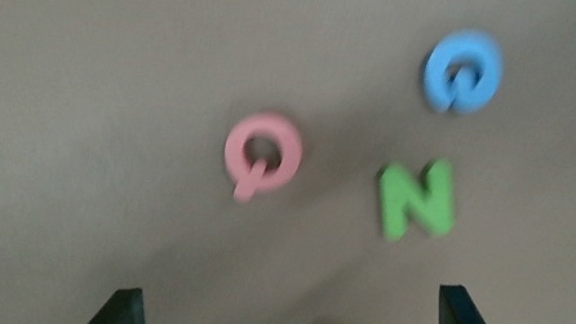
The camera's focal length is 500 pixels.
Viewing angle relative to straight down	13 deg
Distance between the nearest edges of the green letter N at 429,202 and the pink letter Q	3.5cm
